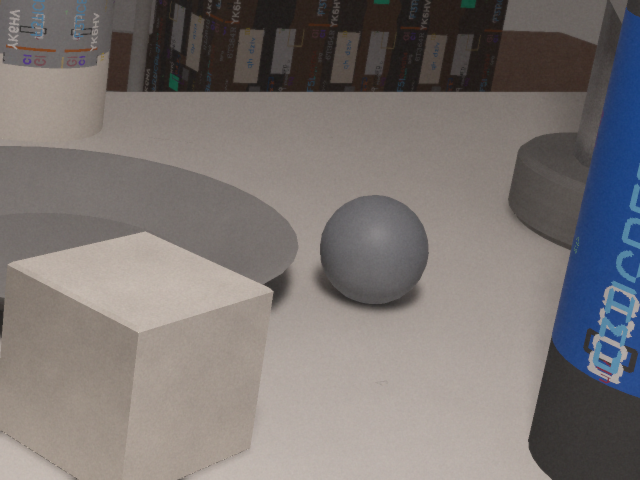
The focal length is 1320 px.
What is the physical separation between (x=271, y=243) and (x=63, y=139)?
20.2 centimetres

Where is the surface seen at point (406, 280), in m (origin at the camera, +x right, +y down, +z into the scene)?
(0.035, 0.016, 0.532)

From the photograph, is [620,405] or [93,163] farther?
[93,163]

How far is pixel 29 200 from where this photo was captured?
0.59 metres

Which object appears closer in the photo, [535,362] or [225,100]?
[535,362]

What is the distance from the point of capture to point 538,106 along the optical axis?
0.96 meters

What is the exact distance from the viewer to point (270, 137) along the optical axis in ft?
2.54

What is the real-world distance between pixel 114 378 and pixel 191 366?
0.080 feet

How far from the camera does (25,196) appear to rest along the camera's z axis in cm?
58.7

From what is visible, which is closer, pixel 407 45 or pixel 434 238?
pixel 434 238

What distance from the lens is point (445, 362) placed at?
19.88 inches

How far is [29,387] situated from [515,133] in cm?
54.0

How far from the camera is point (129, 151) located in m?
0.70

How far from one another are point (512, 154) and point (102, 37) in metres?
0.27

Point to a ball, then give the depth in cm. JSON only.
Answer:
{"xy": [374, 249], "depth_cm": 52.3}

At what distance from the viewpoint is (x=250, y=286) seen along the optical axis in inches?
15.64

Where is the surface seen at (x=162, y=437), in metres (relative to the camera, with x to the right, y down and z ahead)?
(-0.045, 0.057, 0.380)

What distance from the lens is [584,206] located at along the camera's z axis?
0.42 m
